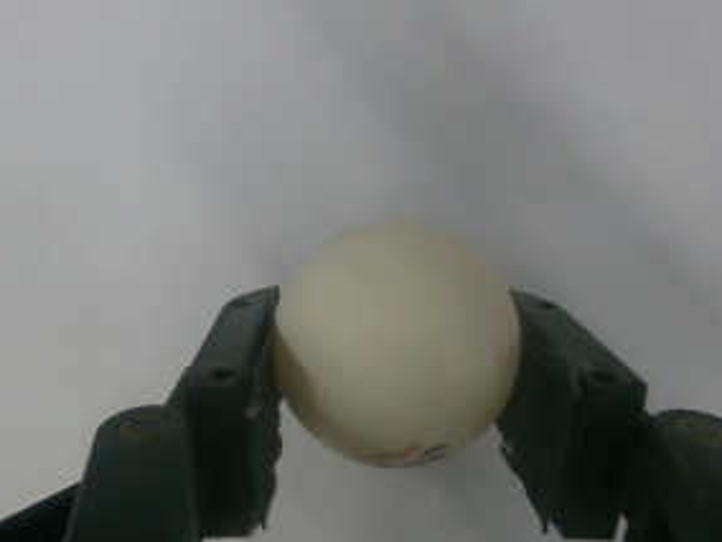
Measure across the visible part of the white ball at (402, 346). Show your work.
Physical size ≈ 3.8 cm
Endpoints: (278, 346), (517, 346)
Size in the image = 517 - 278 = 239 px
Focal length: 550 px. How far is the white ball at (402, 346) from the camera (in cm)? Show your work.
Depth = focal length · physical size / size in the image = 550 · 3.8 / 239 = 8.7 cm
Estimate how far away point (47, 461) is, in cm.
16.1
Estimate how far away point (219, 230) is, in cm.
16.2
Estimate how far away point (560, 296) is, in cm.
16.0
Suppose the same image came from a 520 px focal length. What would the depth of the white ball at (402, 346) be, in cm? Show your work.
Depth = focal length · physical size / size in the image = 520 · 3.8 / 239 = 8.3 cm
